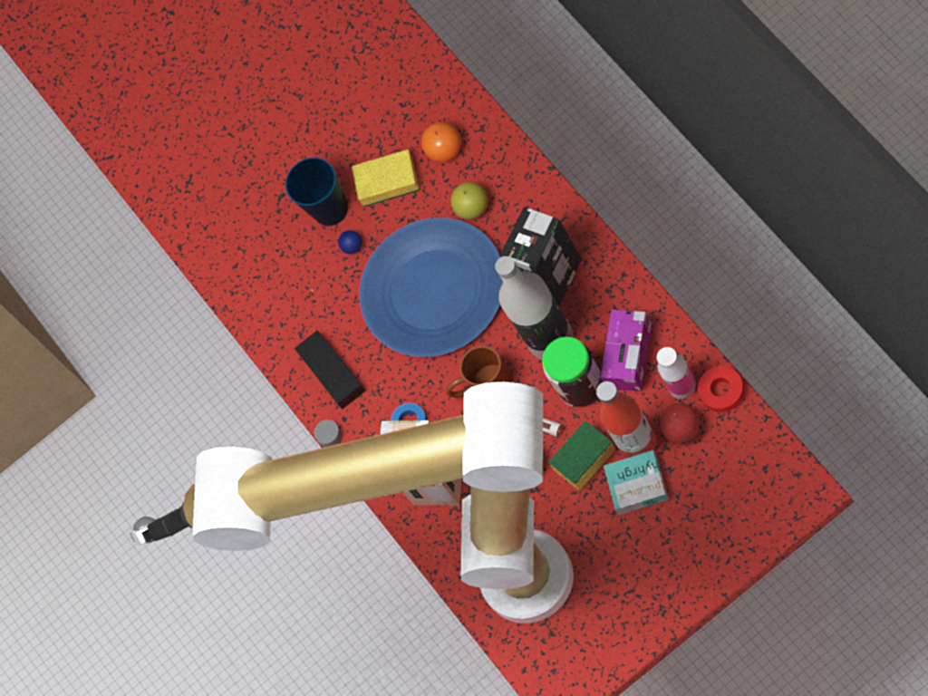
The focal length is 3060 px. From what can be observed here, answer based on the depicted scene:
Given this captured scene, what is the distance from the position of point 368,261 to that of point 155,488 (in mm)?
979

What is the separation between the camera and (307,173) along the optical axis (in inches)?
197.35

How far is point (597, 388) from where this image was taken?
4.576 meters

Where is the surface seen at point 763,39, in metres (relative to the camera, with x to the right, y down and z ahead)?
(0.437, -0.450, 4.462)

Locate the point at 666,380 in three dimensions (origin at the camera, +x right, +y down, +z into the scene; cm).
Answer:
(31.2, 5.0, 471.9)

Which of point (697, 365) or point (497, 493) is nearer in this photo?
point (497, 493)

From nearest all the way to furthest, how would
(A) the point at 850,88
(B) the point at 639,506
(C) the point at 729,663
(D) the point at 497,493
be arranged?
(D) the point at 497,493 < (B) the point at 639,506 < (C) the point at 729,663 < (A) the point at 850,88

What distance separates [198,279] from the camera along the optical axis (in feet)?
16.677

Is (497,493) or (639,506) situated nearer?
(497,493)

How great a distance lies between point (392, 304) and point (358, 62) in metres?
0.456

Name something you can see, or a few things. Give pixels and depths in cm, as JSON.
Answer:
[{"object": "sponge", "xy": [386, 178], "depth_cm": 502.4}, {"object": "ball", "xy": [350, 242], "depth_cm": 499.4}]

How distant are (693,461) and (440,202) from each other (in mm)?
636

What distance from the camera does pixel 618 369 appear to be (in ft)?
15.657

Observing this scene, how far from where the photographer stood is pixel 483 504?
169.47 inches

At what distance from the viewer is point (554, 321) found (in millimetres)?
4764

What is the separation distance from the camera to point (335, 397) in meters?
4.907

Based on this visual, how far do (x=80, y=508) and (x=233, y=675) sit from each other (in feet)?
1.546

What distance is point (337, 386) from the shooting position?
4913mm
